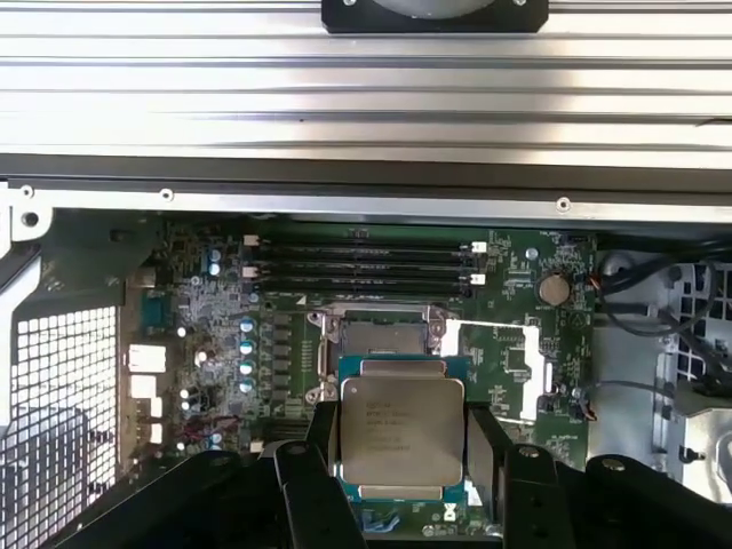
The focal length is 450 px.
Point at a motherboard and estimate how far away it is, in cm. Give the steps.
Position in the image: (270, 297)
Opposite edges: (149, 331), (590, 348)
Span in pixels = sqrt((590 - 149)**2 + (348 - 331)**2) = 441 px
Physical span ~ 30.0 cm
Depth = focal length * physical span / span in pixels = 450 * 30.0 / 441 = 30.6 cm
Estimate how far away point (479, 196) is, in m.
0.16
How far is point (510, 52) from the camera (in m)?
0.15
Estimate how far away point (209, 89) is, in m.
0.15
